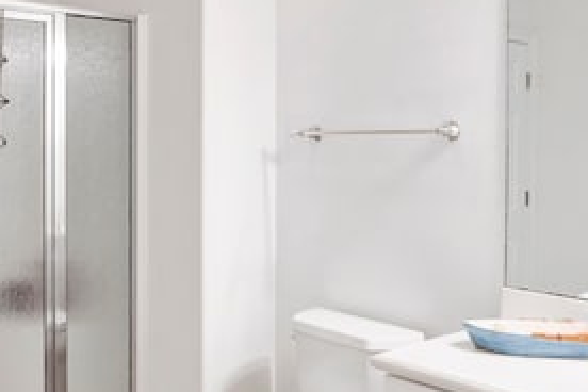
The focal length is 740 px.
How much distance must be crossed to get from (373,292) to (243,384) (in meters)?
0.69

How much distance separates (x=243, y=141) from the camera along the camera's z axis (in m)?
2.83

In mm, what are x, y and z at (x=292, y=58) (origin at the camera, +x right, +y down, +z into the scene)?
(-9, -525, 2826)

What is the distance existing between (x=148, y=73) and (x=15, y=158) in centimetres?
65

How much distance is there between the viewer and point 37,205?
108 inches

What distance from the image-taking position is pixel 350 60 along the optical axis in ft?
8.58

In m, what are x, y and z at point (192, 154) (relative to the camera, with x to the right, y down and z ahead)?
(-0.39, -0.16, 2.78)

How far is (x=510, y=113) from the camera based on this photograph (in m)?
2.20

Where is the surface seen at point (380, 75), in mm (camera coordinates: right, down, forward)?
(281, -405, 2517)

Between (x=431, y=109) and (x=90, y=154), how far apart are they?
1.35 m

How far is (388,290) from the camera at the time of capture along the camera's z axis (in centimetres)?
252

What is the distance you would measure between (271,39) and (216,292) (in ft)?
3.27

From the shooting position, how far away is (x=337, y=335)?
2.41 meters

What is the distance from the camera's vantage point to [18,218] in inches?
106

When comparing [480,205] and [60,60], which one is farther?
[60,60]

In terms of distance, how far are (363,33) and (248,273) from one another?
100cm

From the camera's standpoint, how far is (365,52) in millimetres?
2564

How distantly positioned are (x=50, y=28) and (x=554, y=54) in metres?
1.78

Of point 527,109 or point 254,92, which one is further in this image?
point 254,92

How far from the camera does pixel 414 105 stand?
2.43 metres

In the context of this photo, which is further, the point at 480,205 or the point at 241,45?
the point at 241,45
